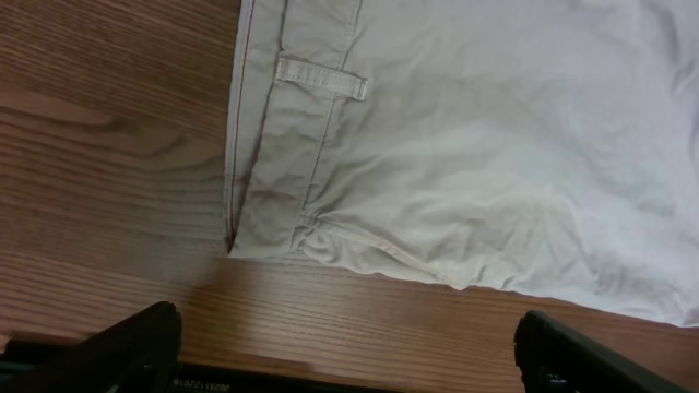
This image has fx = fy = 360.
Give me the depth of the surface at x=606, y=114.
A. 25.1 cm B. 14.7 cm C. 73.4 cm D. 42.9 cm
A
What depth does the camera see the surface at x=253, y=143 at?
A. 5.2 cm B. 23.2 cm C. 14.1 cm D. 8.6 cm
B
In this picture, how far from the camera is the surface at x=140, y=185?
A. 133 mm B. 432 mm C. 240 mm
C
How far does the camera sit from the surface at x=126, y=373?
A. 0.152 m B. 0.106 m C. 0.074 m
C
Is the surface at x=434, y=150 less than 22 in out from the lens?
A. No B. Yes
B
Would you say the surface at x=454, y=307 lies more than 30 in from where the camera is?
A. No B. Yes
A
